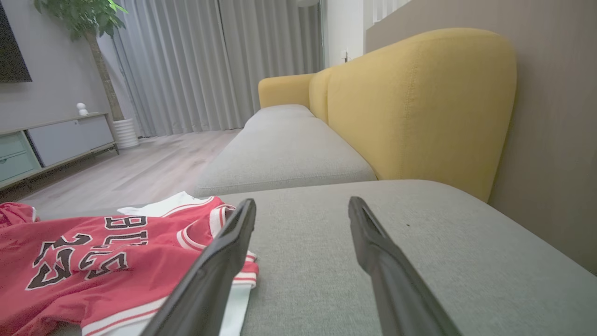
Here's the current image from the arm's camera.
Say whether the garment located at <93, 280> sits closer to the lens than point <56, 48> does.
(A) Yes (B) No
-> (A)
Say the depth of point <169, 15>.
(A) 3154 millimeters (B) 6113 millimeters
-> (A)
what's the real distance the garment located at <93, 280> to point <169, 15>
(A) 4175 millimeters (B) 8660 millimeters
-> (A)
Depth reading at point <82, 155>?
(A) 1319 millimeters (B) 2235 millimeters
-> (B)
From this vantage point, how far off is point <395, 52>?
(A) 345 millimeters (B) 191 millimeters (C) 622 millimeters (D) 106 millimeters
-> (C)
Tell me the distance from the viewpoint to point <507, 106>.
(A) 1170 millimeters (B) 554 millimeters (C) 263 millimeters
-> (B)
